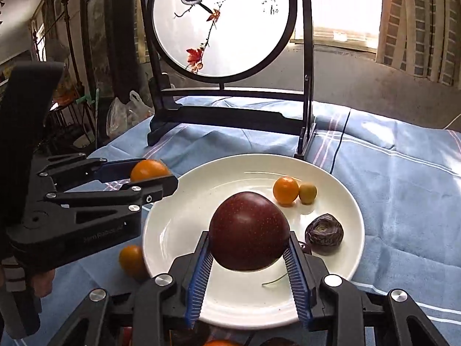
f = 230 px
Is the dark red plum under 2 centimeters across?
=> No.
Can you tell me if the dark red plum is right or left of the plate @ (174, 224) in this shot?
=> Right.
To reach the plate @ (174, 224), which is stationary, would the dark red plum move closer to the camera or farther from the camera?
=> Farther.
